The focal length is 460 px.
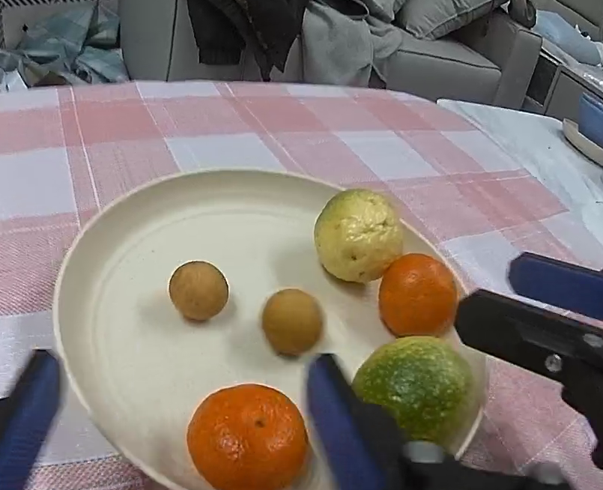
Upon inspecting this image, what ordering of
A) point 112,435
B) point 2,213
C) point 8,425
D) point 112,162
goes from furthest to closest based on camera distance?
point 112,162 → point 2,213 → point 112,435 → point 8,425

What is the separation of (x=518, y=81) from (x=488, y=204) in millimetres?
1438

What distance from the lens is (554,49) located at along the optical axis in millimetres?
1503

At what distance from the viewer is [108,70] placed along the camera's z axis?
49.95 inches

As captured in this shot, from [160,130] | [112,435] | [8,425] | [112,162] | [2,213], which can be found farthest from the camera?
[160,130]

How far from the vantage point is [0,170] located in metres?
0.25

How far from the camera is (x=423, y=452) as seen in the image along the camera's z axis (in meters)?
0.08

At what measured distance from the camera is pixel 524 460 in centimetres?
19.3

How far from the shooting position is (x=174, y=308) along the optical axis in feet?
0.67

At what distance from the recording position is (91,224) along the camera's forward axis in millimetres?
195

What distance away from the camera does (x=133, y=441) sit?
0.14 meters

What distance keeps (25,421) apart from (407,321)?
6.79 inches

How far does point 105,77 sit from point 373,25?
2.633 ft

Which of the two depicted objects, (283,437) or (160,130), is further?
(160,130)

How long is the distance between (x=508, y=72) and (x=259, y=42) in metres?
1.04

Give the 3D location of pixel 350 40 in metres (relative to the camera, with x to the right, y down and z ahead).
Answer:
(0.140, -0.493, 1.053)

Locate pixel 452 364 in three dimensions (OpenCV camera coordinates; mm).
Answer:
(57, 43, 160)

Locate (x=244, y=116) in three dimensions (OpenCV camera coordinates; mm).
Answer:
(-46, -110, 382)

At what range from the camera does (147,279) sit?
8.26 inches

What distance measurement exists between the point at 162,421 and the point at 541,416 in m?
0.20

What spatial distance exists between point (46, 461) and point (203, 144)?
24.9cm

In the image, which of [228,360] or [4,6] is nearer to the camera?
[228,360]

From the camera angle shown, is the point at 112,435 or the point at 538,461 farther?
the point at 538,461
